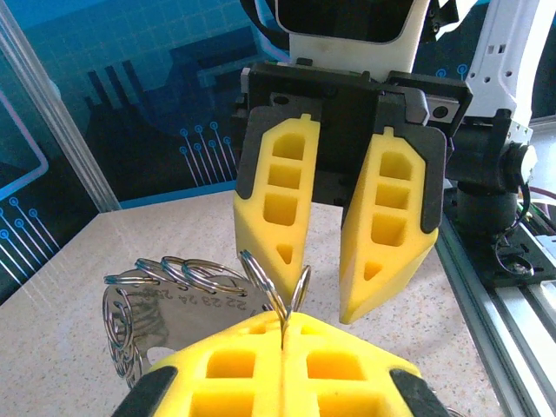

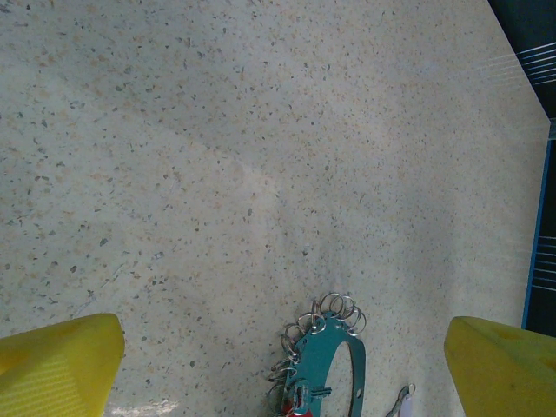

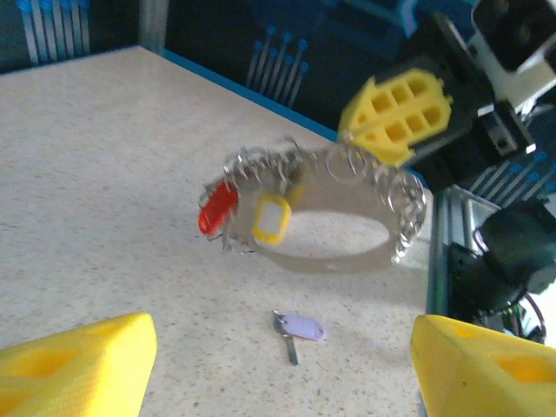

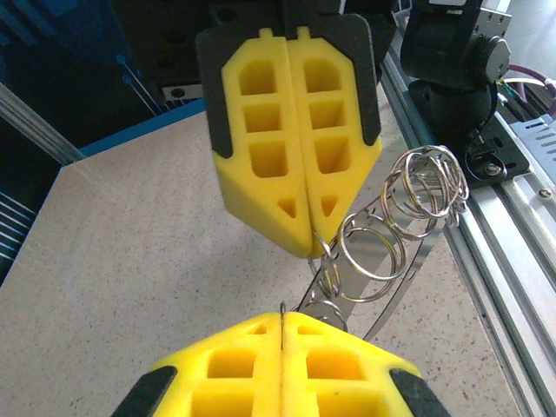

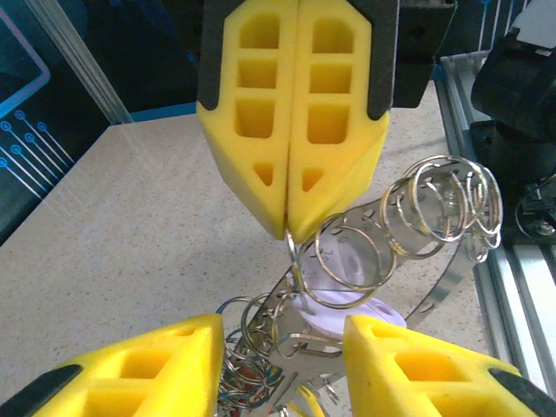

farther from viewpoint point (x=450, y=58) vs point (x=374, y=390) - point (x=450, y=58)
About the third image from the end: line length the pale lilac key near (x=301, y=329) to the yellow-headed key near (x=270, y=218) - 17.9 cm
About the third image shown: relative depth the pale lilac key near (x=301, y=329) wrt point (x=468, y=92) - 15.5 cm
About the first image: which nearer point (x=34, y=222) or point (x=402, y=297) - point (x=402, y=297)
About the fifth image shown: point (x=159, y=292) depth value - 40.8 cm
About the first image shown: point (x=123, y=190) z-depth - 85.9 cm
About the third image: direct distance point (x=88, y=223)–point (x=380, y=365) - 34.6 cm
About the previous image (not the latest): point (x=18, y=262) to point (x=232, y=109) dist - 70.1 cm
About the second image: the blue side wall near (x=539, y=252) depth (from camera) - 74.0 cm
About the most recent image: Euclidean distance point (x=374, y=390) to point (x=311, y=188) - 4.6 cm
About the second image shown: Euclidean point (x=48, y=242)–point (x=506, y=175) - 64.7 cm
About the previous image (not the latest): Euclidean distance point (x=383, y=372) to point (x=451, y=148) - 38.3 cm
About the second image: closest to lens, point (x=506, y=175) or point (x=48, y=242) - point (x=48, y=242)
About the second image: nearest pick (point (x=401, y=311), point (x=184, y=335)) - point (x=184, y=335)
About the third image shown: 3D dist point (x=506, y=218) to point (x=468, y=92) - 26.9 cm
